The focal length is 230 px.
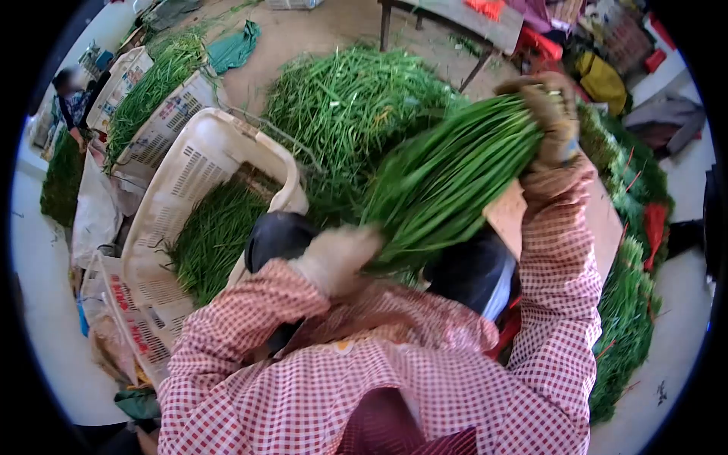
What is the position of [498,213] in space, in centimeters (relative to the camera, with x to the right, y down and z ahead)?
(28.0, -1.8, 43.7)

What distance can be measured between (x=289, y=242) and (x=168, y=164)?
0.60m

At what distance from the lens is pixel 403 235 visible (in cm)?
30.6

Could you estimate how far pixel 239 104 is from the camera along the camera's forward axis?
921 millimetres

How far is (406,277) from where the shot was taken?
0.81 m

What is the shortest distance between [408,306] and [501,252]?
0.21 metres

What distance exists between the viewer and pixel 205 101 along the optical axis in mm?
726

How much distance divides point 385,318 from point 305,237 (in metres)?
0.20

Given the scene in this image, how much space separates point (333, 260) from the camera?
306 millimetres

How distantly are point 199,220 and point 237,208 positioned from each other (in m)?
0.17

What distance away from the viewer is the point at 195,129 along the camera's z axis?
0.57 m

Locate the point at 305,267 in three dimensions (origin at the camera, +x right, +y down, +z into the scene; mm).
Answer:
(-84, 61, 306)

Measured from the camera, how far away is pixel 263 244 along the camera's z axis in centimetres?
37.8

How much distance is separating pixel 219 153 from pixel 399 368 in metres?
0.91

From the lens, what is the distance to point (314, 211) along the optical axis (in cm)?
80.2

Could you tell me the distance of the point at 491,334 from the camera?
1.121 ft

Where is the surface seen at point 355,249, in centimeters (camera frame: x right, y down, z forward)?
(-1.4, 3.7, 31.6)

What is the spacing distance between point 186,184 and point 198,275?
13.57 inches
